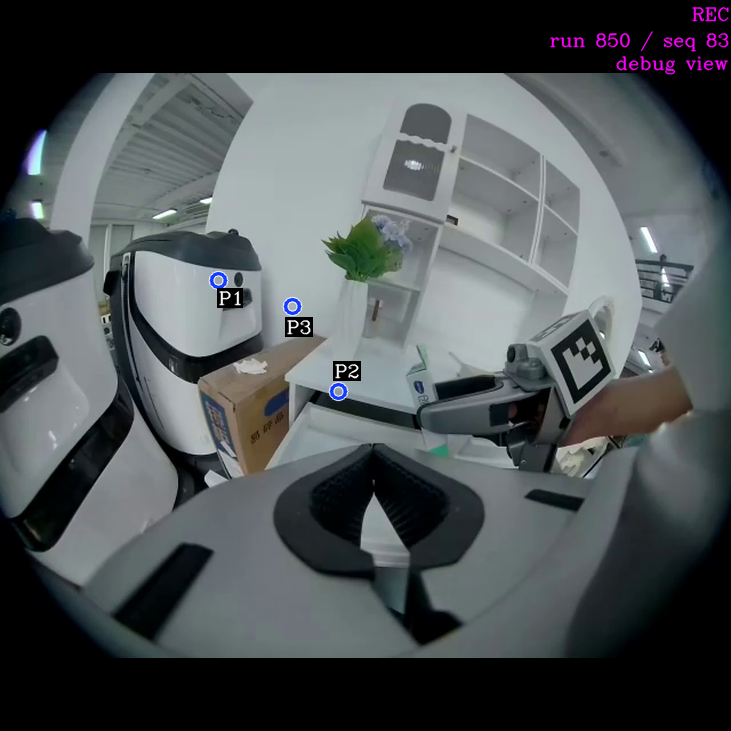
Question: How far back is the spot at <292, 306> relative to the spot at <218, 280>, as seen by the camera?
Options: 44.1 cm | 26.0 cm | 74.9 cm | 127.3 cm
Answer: 44.1 cm

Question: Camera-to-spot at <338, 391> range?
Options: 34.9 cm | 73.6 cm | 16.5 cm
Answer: 34.9 cm

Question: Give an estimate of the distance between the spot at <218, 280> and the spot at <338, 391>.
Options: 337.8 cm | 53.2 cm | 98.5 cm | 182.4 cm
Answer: 53.2 cm

